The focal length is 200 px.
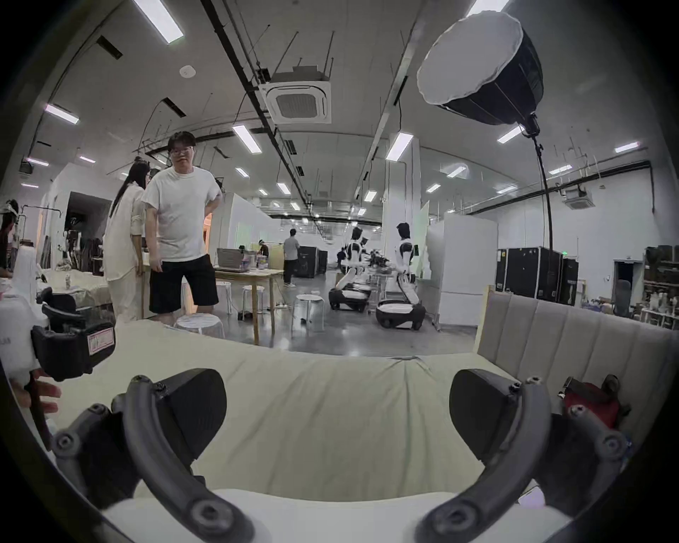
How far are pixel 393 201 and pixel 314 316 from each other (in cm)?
448.1

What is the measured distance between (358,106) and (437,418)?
5.632m

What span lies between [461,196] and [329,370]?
27.465ft

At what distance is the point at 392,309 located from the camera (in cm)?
274.3

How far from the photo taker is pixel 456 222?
2658mm

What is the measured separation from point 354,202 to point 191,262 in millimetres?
7637

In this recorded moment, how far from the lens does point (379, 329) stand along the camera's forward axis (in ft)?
8.875

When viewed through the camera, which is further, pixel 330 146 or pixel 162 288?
pixel 330 146

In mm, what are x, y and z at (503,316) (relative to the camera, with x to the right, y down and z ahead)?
(768, 211, 727)

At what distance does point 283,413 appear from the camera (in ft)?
1.504

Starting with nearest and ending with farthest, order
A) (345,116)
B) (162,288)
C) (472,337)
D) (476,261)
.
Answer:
1. (162,288)
2. (472,337)
3. (476,261)
4. (345,116)

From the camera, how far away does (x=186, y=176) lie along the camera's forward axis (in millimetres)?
1028

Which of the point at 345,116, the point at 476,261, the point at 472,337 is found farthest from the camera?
the point at 345,116

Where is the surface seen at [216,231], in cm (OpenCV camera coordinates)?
(-424.3, -139.1, 604.9)

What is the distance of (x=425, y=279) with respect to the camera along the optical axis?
10.682 ft

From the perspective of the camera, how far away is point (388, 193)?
5.671 meters

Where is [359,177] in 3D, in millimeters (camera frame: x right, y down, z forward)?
(769, -3604, 7166)

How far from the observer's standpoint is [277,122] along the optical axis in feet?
9.077

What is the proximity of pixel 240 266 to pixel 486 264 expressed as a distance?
3.368 meters

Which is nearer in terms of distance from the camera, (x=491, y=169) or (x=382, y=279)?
(x=382, y=279)

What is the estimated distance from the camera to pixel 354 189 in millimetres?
8268

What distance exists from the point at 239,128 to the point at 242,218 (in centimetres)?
407.0

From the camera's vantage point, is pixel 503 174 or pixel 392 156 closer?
pixel 392 156
